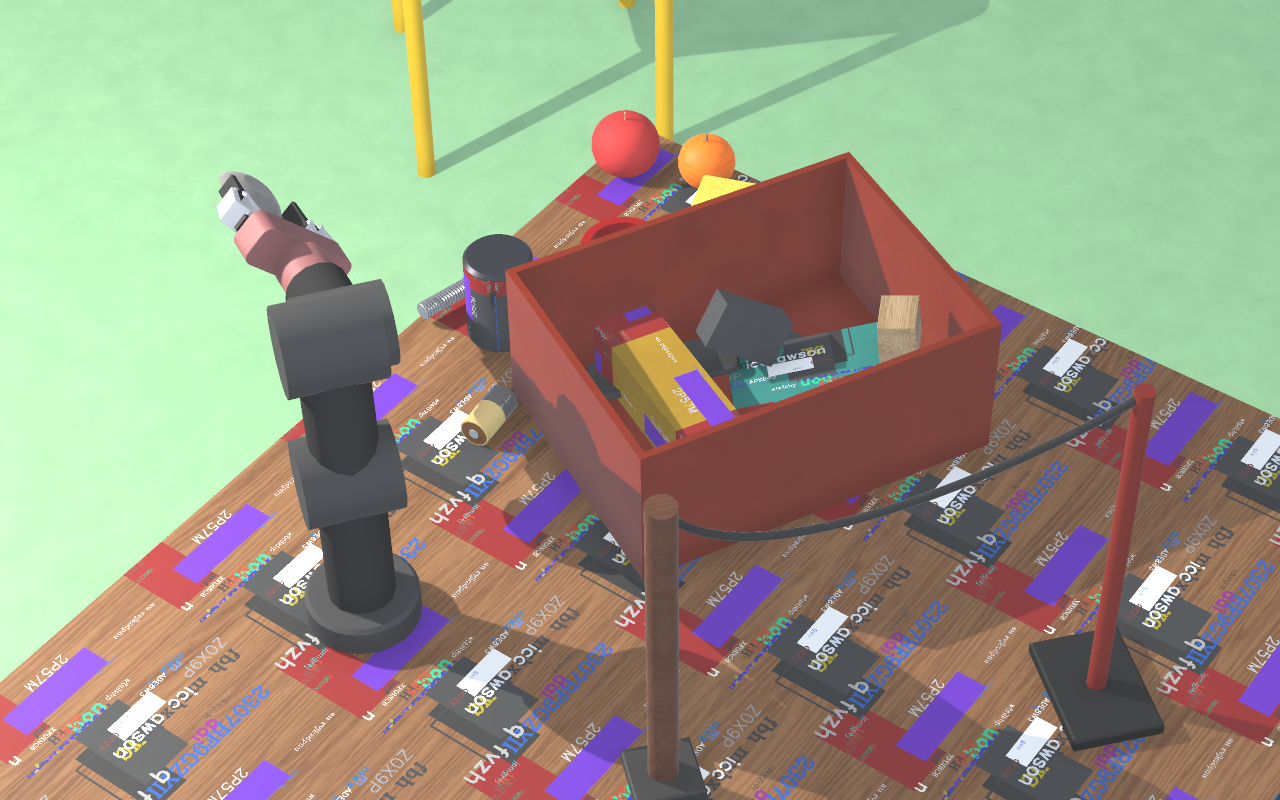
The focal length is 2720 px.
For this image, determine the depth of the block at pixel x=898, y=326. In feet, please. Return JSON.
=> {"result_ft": 8.9}
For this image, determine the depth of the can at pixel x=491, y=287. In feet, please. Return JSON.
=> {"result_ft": 9.3}
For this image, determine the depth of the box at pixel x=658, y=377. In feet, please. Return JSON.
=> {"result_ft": 8.9}
